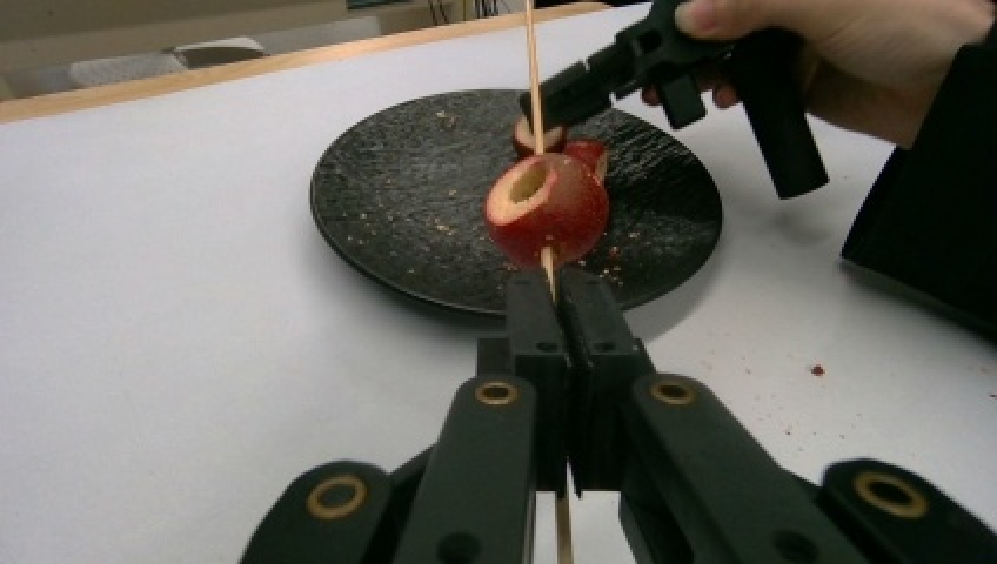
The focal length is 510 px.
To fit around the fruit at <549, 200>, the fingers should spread 0.04 metres.
